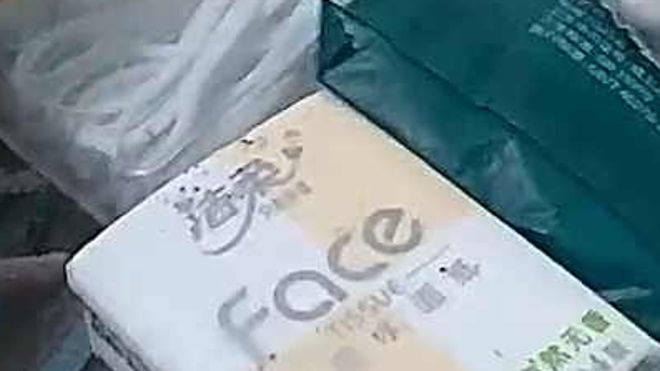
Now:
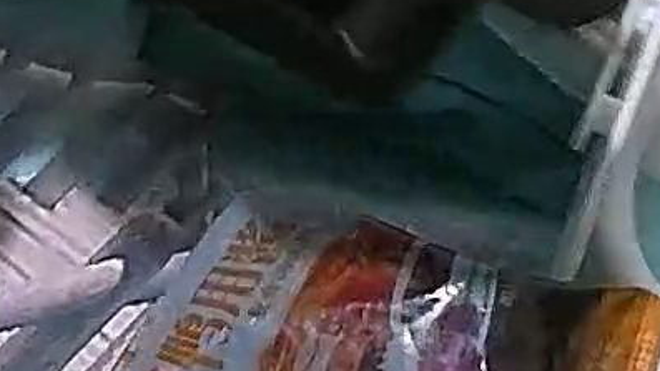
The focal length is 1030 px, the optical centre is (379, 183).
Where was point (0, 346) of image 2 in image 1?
out of view
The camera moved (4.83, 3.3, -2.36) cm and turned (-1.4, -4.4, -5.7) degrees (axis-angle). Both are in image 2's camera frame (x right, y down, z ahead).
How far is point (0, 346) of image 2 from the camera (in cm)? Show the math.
In image 1: out of view, so can't triangulate
Depth by eye ≈ 14.1 cm
